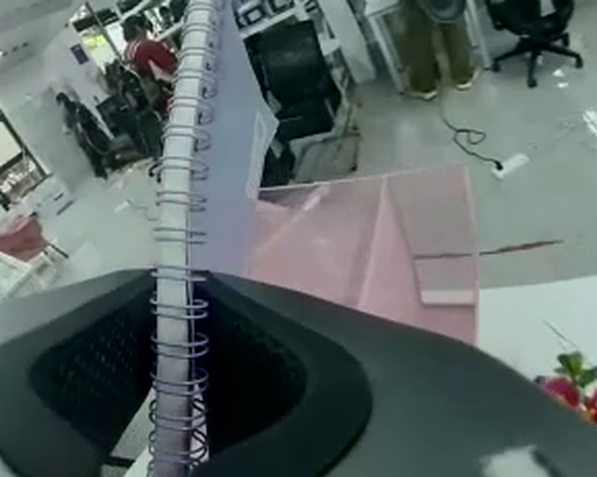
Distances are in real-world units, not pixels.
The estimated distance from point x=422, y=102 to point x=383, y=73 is 0.8 m.
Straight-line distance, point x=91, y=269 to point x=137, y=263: 0.7 m.
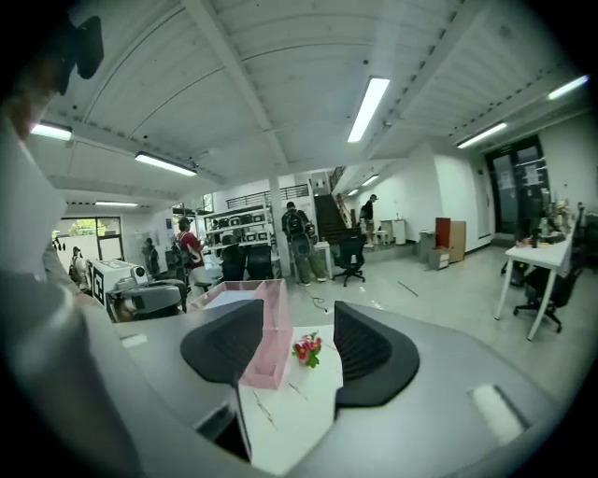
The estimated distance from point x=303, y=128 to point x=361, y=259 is 2.5 m.
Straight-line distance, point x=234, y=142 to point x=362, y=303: 3.3 m.
